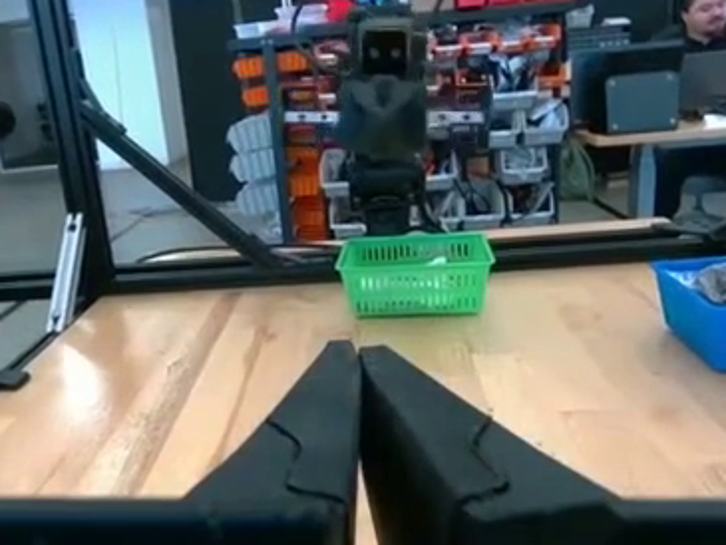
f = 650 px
The surface at (243, 325) is at a depth of six hundred forty-two millimetres.
The real-world distance between the surface at (677, 174) and the surface at (36, 261) is approximately two thousand three hundred twenty-seven millimetres.
Along the camera's viewing axis, the surface at (36, 261) is eight hundred thirteen millimetres out.
Comparing the surface at (221, 341) with the surface at (134, 281), the nearer to the camera is the surface at (221, 341).
As for the surface at (384, 72) and the surface at (677, 174), the farther away is the surface at (677, 174).
